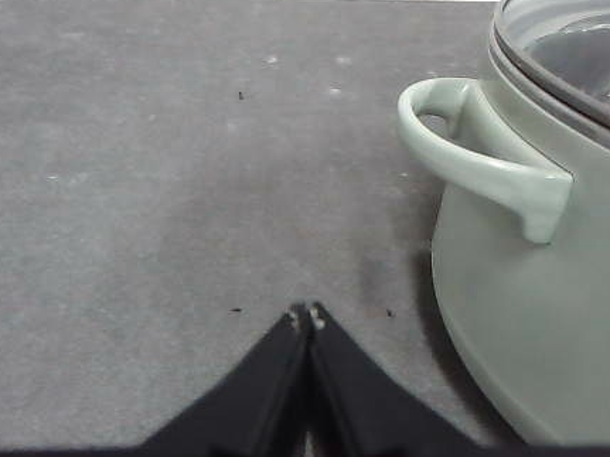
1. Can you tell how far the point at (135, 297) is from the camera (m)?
about 0.313m
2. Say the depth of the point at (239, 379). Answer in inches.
about 3.9in
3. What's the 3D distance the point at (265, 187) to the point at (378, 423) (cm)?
about 32.1cm
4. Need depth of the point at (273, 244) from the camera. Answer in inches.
about 13.9in
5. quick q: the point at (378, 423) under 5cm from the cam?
no
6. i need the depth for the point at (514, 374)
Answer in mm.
about 225mm
